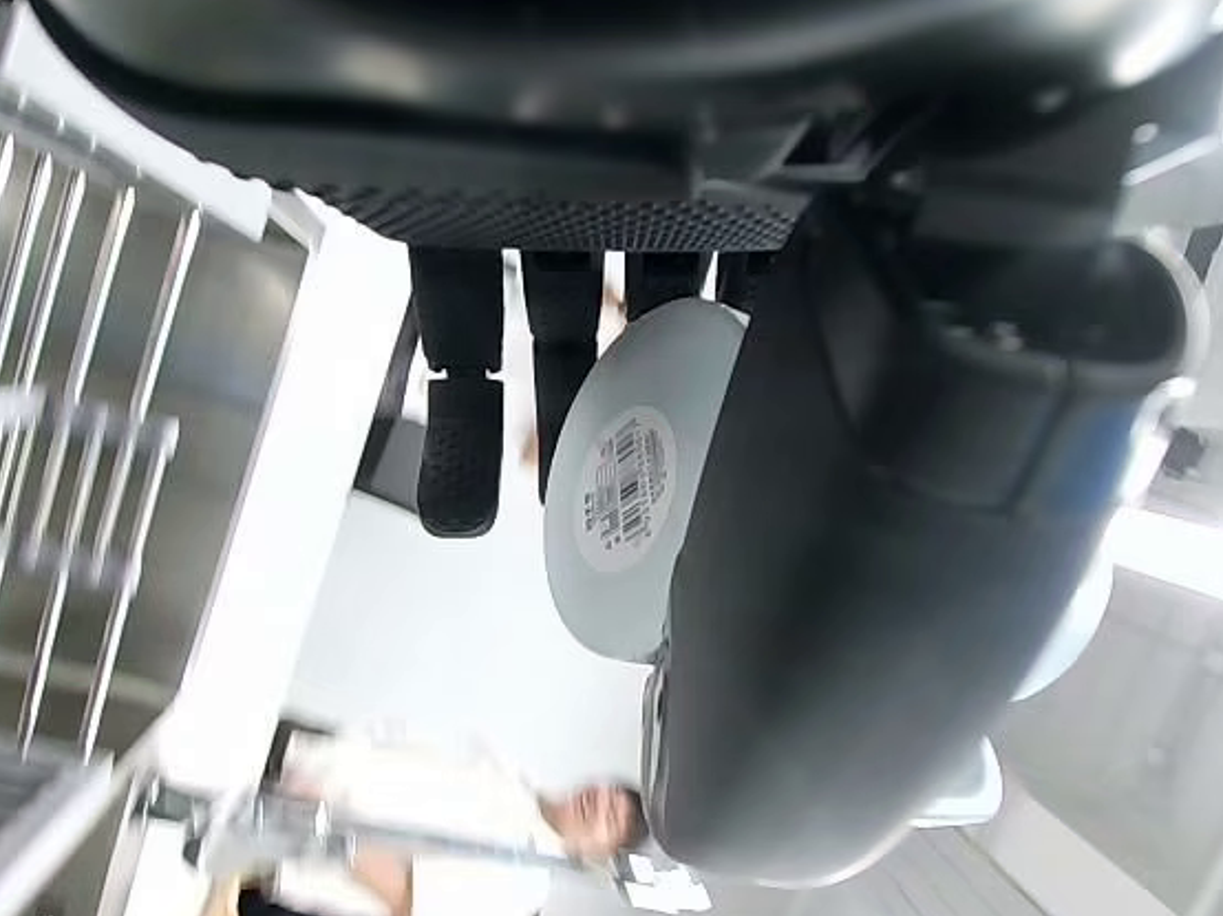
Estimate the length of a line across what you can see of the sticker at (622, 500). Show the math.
Physical span ≈ 2.8 cm
Edge pixels: (602, 571), (648, 410)
Span in the image = sqrt((648 - 602)^2 + (571 - 410)^2) = 167 px
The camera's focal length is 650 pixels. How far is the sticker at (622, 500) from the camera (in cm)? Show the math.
Depth = focal length * physical span / span in the image = 650 * 2.8 / 167 = 10.9 cm
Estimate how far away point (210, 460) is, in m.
0.478
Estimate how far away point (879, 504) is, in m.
0.047
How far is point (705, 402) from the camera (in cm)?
9.8
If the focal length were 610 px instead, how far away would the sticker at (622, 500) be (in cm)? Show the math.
Depth = focal length * physical span / span in the image = 610 * 2.8 / 167 = 10.2 cm
